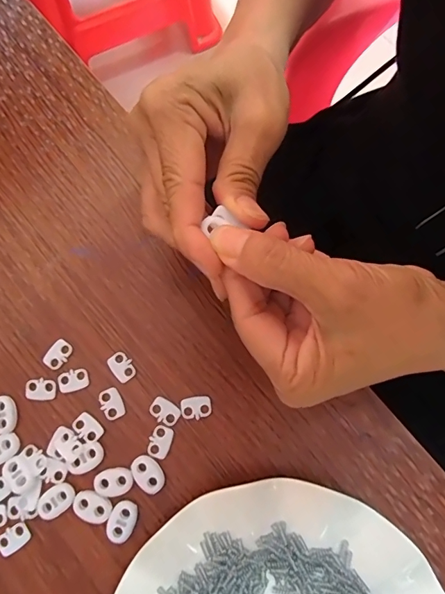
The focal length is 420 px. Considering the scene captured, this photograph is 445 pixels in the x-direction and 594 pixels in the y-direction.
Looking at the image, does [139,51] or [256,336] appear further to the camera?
[139,51]

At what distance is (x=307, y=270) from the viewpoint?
17.4cm

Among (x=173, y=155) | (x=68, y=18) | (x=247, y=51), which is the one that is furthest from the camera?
(x=68, y=18)

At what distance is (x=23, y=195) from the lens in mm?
296

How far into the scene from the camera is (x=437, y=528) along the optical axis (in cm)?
25.3

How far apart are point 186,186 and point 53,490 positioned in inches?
7.65

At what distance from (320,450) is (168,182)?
185 mm

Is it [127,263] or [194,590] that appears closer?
[194,590]

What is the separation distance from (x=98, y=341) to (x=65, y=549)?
12.2 centimetres

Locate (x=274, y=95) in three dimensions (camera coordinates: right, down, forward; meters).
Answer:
(0.025, -0.098, 0.204)

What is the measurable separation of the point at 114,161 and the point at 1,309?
0.422 ft

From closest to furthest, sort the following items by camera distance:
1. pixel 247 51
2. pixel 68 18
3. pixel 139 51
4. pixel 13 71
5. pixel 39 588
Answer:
1. pixel 247 51
2. pixel 39 588
3. pixel 13 71
4. pixel 68 18
5. pixel 139 51

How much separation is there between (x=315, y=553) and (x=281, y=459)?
2.06 inches

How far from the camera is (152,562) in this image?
22.6 centimetres

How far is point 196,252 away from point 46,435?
16.0 cm

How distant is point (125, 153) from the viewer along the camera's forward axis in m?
0.30

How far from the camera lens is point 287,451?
0.865 ft

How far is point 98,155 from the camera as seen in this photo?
0.30 m

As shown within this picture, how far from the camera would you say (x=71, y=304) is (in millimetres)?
277

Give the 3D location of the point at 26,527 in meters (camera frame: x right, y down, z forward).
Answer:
(-0.116, 0.136, 0.248)

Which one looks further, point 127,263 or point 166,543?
point 127,263

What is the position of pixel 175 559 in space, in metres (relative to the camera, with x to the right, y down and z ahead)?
(-0.025, 0.143, 0.230)

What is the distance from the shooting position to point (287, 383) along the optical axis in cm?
18.9
